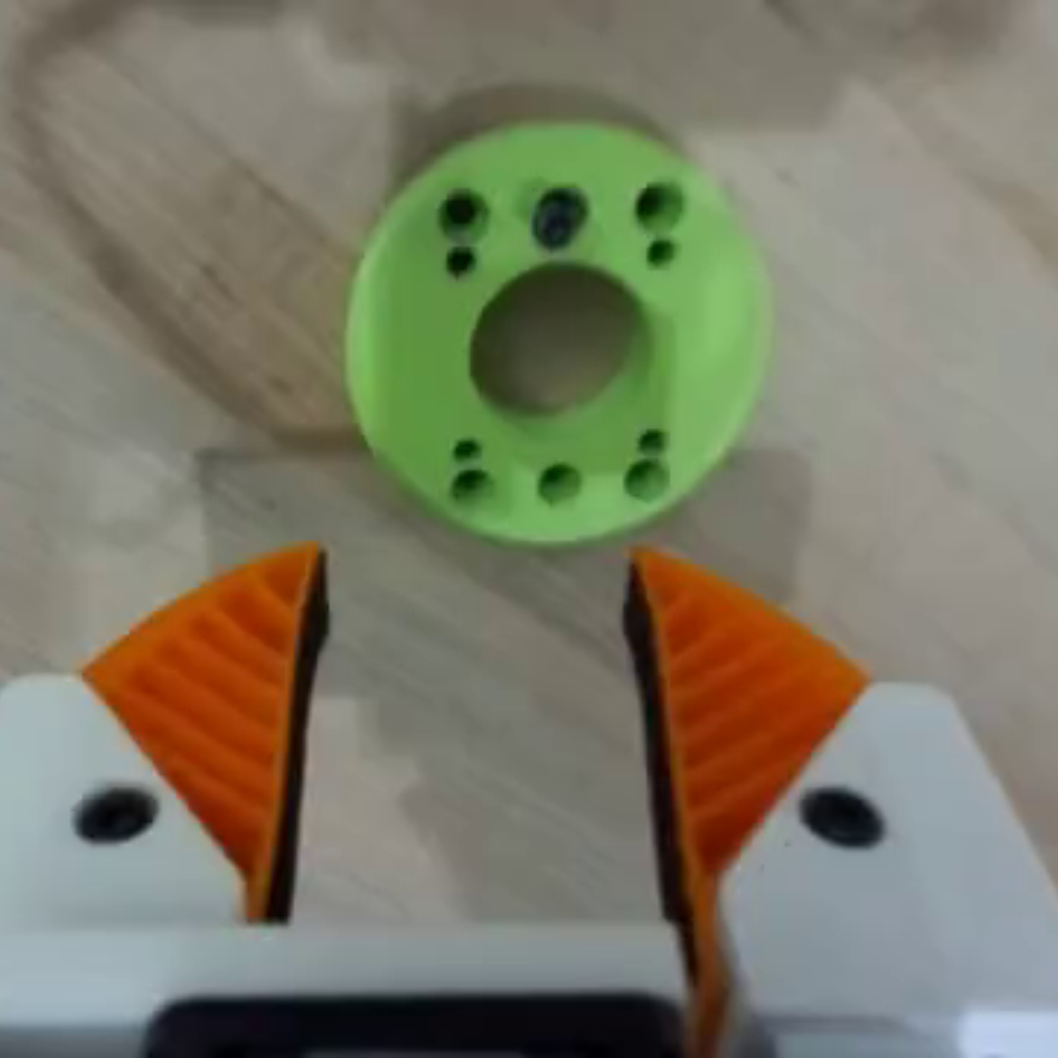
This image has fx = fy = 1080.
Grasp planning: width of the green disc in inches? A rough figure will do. around 3in
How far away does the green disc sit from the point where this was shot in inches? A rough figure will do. around 8in
